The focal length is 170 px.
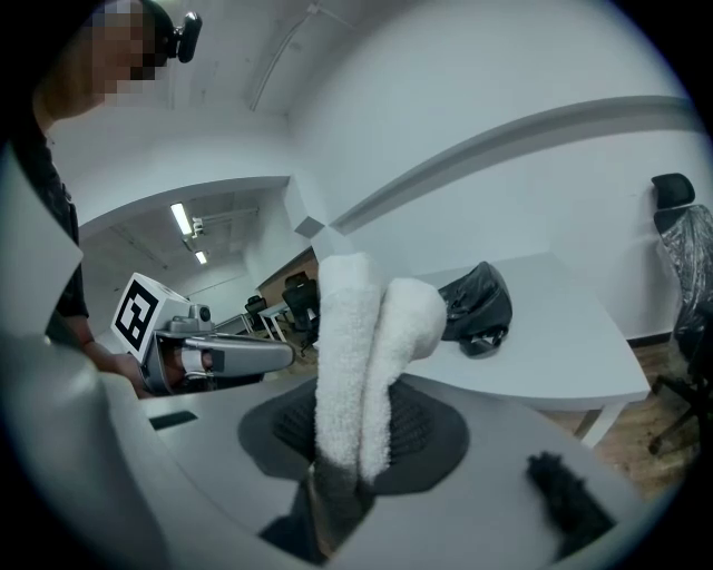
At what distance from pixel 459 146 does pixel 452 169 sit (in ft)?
0.564

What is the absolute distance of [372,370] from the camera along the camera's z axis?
78 millimetres

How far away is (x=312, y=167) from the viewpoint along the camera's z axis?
1519 mm

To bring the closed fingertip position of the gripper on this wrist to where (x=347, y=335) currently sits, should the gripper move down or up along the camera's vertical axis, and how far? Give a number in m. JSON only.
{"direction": "up", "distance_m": 0.030}

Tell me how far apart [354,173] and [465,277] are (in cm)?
118.3

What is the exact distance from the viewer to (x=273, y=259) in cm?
332.8

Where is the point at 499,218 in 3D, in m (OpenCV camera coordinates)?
(0.848, -0.404, 0.800)

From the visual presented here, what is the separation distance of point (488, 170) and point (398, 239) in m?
0.825

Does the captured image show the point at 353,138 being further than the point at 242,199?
No

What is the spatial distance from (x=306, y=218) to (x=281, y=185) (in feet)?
1.867

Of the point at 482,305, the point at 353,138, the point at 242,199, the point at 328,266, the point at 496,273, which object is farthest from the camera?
the point at 242,199

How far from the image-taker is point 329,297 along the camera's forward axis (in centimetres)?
8.5

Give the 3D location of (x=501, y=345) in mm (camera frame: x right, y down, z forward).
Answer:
(338, 143, 315)

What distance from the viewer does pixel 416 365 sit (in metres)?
0.401

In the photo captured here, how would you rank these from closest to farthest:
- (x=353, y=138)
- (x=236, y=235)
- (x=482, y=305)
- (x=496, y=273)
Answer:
(x=482, y=305) → (x=496, y=273) → (x=353, y=138) → (x=236, y=235)

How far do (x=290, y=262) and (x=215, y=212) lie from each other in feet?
7.359

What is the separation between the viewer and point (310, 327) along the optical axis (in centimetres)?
224.8

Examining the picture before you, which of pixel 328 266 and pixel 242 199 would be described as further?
pixel 242 199

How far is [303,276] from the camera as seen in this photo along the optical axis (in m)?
2.243

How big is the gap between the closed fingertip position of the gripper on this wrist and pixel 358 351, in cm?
3.9

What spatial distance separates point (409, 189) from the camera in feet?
3.701

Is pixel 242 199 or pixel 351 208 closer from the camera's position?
pixel 351 208

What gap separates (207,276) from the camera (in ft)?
15.282

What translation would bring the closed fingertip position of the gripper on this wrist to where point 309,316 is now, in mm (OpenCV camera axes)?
(-691, 386, 2180)

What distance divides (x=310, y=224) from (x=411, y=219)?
1.037m

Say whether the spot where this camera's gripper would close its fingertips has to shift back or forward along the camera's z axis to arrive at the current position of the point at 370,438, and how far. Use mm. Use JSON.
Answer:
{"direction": "back", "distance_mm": 37}

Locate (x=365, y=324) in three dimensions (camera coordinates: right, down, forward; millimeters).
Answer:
(4, 19, 82)
